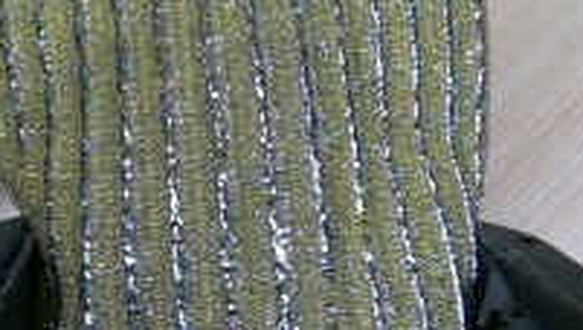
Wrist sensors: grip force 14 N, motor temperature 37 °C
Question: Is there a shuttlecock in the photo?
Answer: No, there isn't.

Question: Measure how far the point at 523,114 and the yellow-and-silver scrubber @ 233,172 are from each other. (Unit: cm)
Answer: approx. 12.7cm

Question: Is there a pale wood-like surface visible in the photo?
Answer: Yes, a pale wood-like surface shows at the right side.

Question: What's the depth of the yellow-and-silver scrubber @ 233,172 in this frame, in cm?
Answer: approx. 8.2cm

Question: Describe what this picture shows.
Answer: A close view of a yellowish-green textured item with shiny silver stripes, with dark gripper parts at the lower left and right and a pale wood-like surface behind.

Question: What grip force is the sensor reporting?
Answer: 14 N

